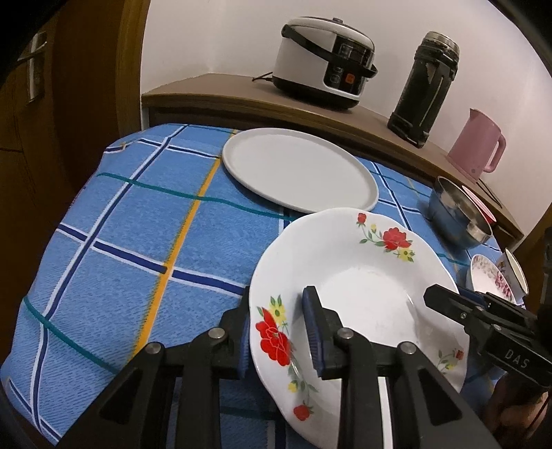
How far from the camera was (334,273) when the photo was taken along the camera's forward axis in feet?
0.495

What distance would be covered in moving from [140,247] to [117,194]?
7.7 centimetres

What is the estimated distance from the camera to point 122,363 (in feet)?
0.259

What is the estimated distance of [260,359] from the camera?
8.0 cm

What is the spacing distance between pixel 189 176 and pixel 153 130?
15.4 centimetres

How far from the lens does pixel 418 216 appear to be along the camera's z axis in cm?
25.5

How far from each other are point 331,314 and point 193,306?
8.1cm

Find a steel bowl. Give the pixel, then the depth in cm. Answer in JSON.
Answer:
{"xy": [459, 217], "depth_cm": 19.7}

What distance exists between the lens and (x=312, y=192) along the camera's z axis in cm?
22.2

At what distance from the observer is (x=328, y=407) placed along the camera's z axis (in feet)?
0.282

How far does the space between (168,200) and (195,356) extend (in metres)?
0.147

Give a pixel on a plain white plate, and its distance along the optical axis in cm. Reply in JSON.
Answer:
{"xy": [300, 169], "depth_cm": 24.9}

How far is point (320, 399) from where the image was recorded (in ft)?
0.290

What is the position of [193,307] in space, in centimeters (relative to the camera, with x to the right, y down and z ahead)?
(-5.1, 4.2, 11.7)

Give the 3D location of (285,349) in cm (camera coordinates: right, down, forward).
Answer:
(0.4, 5.5, 9.5)

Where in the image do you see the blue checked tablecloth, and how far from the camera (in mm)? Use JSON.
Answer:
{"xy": [137, 241], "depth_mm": 135}

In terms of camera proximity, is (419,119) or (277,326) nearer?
(277,326)

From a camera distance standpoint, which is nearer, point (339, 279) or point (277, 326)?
point (277, 326)

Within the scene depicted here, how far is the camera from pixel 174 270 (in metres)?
0.130

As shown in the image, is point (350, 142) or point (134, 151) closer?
point (134, 151)
